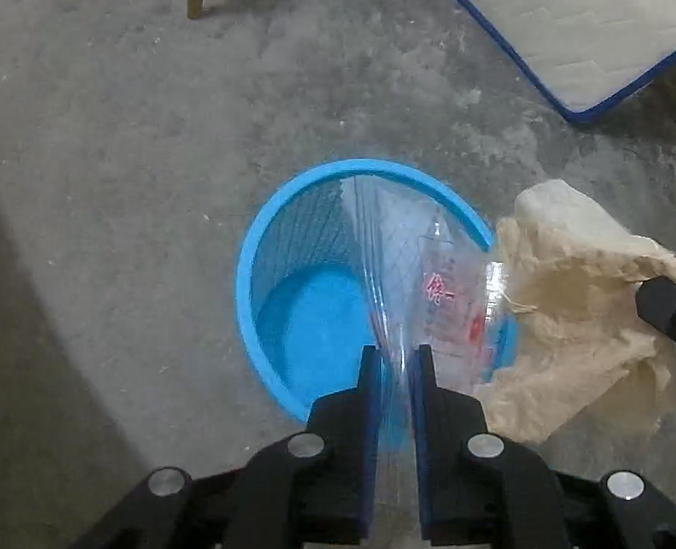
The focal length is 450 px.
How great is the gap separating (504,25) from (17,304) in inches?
40.24

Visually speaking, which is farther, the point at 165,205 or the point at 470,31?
the point at 470,31

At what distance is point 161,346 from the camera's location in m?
0.497

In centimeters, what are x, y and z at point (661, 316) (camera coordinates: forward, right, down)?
(13.0, 11.4, 1.7)

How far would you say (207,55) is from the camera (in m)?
0.624

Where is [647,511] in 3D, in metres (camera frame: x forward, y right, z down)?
(0.053, 0.048, 0.040)

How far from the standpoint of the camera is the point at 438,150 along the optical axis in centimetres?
70.0

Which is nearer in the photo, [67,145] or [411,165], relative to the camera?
[67,145]

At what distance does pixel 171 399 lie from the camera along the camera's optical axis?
484 mm

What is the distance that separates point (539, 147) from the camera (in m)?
0.786

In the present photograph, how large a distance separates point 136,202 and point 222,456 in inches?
12.80

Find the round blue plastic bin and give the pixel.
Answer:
[281,253]

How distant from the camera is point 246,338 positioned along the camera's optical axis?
31.4cm

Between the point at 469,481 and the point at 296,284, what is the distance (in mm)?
460

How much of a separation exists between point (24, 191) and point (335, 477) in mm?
607

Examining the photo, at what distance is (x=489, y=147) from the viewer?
0.740 m

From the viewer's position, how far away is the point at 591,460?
0.621 meters

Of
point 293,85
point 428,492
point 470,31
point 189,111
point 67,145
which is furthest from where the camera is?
point 470,31
